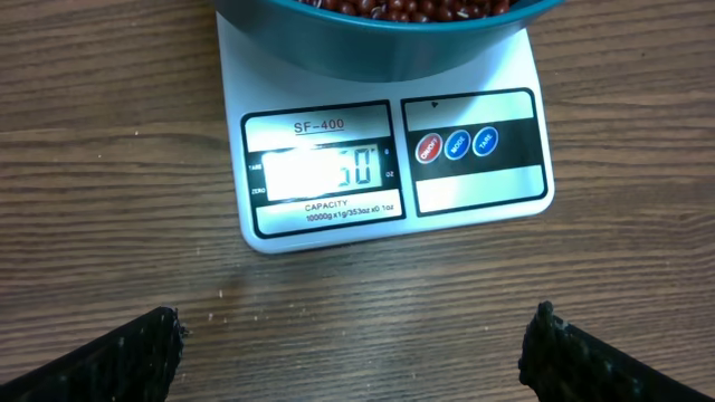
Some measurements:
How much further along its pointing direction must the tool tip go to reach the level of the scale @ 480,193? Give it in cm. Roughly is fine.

It's 9 cm.

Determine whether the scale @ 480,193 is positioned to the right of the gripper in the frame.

yes

